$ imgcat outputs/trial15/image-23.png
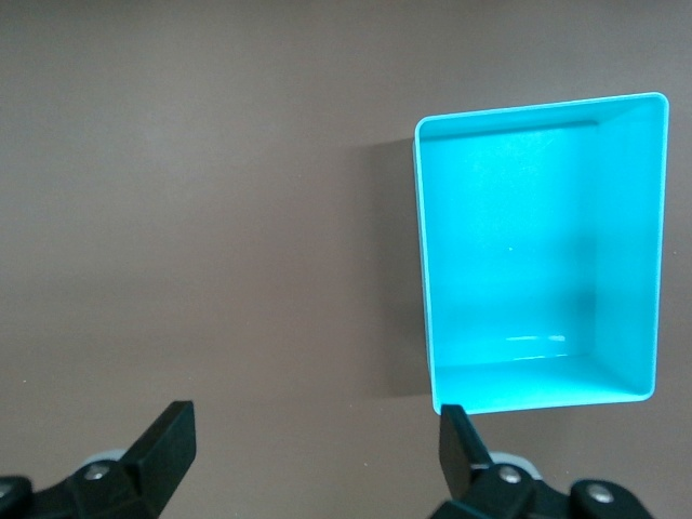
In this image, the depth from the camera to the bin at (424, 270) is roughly 44 cm.
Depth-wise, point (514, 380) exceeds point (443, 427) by 37 cm.
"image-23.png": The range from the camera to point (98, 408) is 59 cm.
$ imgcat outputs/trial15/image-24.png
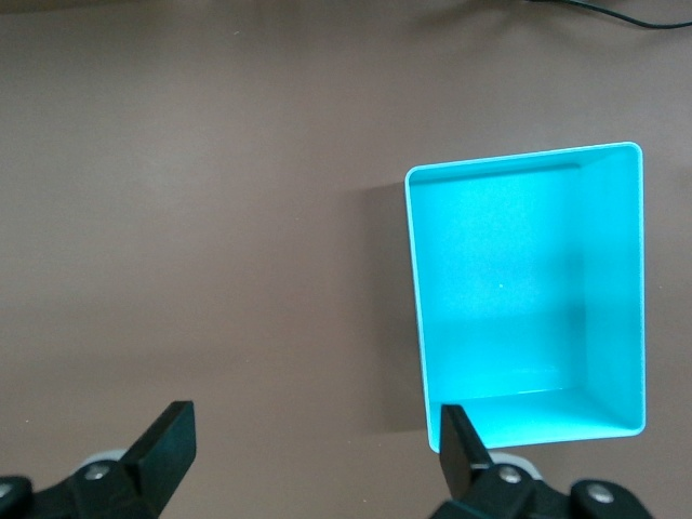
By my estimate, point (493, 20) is 50 cm from the camera.
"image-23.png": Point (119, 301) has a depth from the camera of 55 cm.
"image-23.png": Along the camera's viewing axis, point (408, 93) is 49 cm out.
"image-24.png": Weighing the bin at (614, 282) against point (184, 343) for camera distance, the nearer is the bin at (614, 282).
